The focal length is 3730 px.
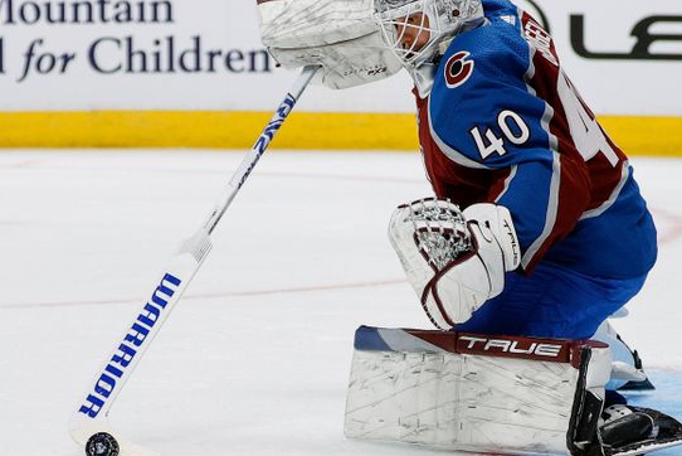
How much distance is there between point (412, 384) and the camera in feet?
19.8

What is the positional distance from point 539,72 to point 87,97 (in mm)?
12186

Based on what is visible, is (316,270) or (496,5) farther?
(316,270)

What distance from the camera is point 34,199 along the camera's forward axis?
1383cm

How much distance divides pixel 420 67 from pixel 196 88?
11.9 metres

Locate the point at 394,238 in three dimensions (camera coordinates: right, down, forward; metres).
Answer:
(0.08, 0.02, 5.55)

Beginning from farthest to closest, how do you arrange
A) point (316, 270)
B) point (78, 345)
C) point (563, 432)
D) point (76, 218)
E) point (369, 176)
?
point (369, 176), point (76, 218), point (316, 270), point (78, 345), point (563, 432)

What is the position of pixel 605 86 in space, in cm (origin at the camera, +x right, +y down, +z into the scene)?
(121, -65, 1711)

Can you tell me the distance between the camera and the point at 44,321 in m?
8.61

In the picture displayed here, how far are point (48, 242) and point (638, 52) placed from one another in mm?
6064

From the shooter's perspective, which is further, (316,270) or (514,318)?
(316,270)

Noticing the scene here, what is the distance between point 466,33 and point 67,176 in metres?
9.63

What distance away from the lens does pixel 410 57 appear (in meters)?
5.91

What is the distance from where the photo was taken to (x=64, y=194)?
46.5ft

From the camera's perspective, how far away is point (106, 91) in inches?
707

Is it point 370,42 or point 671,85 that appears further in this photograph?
point 671,85

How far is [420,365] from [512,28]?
561 mm

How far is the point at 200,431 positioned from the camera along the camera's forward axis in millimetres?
6327

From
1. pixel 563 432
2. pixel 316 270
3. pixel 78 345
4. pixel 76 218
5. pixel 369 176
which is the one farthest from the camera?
pixel 369 176

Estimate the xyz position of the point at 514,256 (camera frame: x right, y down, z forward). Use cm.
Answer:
(26, 4, 556)

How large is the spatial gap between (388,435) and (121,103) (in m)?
12.0

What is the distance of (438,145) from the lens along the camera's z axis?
5849mm

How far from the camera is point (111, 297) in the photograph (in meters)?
9.34
